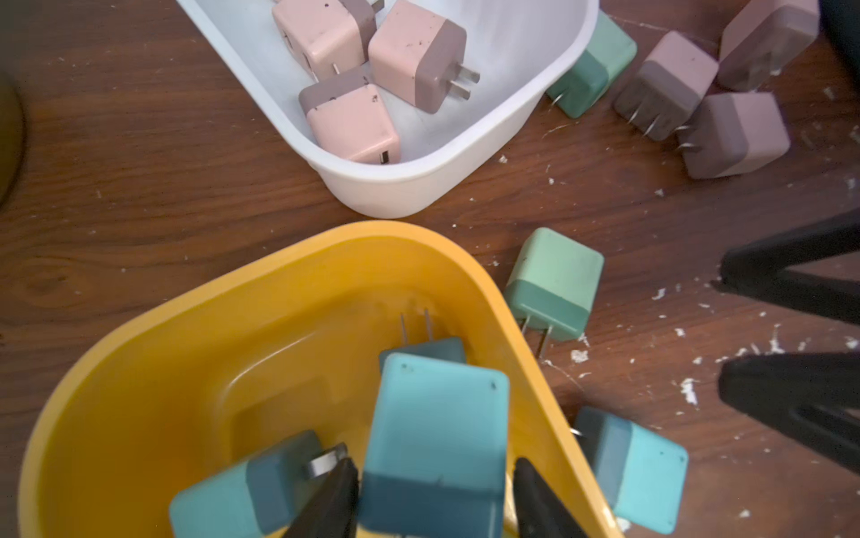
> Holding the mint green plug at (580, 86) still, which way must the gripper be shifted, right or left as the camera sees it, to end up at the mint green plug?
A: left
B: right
B
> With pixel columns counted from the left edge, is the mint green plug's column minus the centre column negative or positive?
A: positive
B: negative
A
